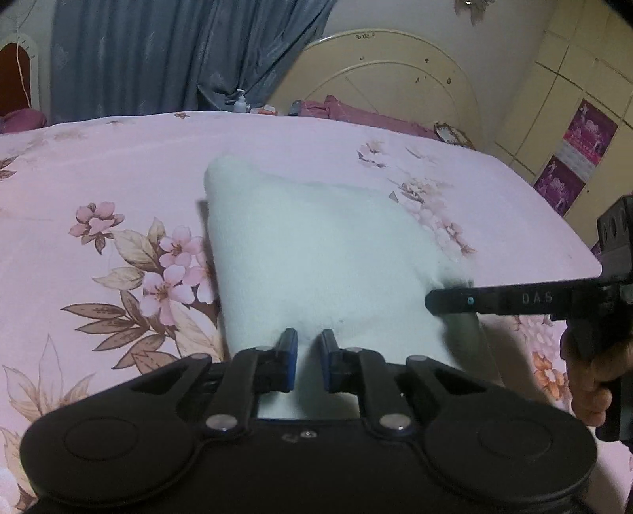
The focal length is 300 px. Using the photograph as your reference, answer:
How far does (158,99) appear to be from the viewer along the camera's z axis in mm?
1110

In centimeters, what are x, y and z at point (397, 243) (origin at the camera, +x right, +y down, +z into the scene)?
(7.2, -2.0, 23.4)

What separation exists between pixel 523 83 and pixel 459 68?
90.8 centimetres

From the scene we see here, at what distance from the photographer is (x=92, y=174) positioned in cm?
23.2

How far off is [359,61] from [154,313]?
1.710 metres

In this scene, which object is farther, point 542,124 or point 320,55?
point 542,124

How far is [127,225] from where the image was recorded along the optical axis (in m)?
0.210

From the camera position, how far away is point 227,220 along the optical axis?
19.1cm

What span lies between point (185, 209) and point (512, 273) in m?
0.417

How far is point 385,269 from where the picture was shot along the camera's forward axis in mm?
209

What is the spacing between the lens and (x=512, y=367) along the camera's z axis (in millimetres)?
229

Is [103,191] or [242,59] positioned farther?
[242,59]

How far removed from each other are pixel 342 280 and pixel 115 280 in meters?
0.160

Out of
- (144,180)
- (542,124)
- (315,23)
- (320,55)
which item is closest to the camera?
(144,180)

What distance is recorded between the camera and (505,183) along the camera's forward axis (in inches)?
24.41

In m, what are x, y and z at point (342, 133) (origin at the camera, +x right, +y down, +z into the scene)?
(0.056, -0.235, 0.475)

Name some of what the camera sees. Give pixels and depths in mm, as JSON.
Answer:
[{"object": "pink floral bed", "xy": [99, 186], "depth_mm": 225}]

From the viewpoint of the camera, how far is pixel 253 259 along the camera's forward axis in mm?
176
